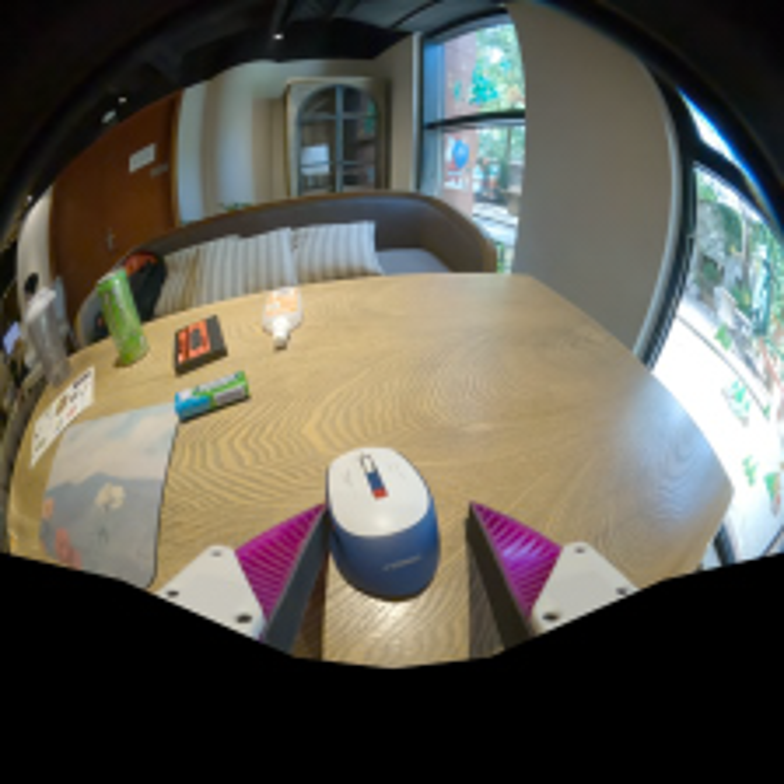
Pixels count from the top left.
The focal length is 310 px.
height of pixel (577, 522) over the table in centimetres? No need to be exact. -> 0
